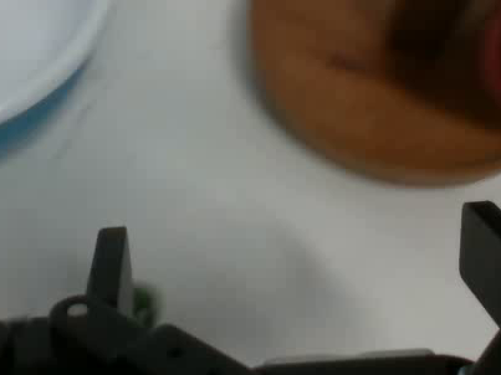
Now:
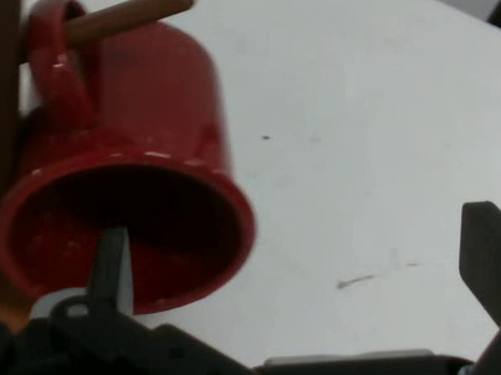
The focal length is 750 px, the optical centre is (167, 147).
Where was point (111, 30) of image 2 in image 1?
out of view
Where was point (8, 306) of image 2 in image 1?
[433, 107]
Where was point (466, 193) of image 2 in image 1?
out of view
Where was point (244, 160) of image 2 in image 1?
out of view
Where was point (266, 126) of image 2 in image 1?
out of view
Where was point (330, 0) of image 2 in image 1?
out of view
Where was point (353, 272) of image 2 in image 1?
out of view
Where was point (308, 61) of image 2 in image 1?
out of view
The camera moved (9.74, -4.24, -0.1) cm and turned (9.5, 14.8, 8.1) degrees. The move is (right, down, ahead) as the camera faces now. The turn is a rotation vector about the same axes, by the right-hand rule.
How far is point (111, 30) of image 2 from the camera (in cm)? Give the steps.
In image 1: out of view, so can't triangulate
Depth ≈ 25.3 cm
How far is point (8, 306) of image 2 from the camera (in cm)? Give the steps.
In image 1: (433, 107)
Lens distortion: small
With the camera's turn undone = (433, 107) rotated by (-9.5, -14.8, -8.1) degrees = (230, 209)
Parallax in x = 230 - 8 = 222 px
Pixels from centre = 230 - 167 = 63 px
Depth = (focal length · move right - pixels from centre · move ahead) / parallax = (750 · 9.74 - 63 · (-0.1)) / 222 = (7305 - (-6.3)) / 222 = 7311.3 / 222 = 32.9 cm
